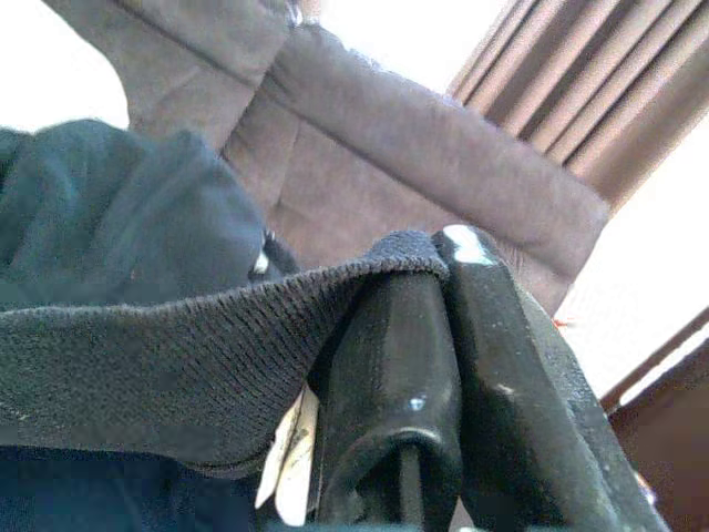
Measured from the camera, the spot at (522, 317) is 2.5 inches away.
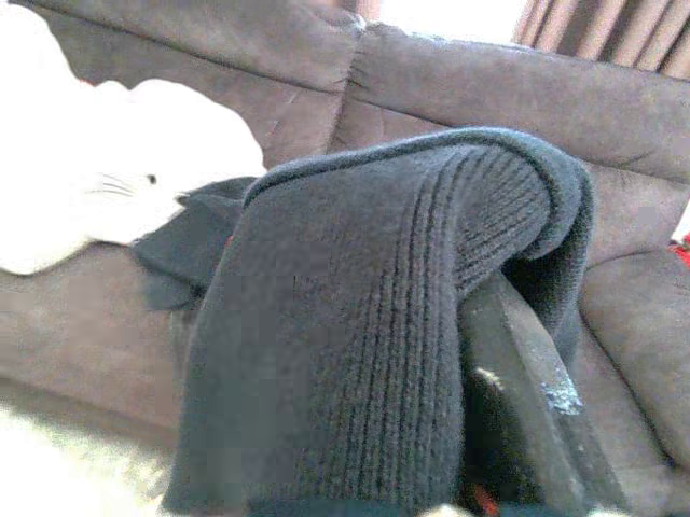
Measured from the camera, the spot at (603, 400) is 29.2 inches away.
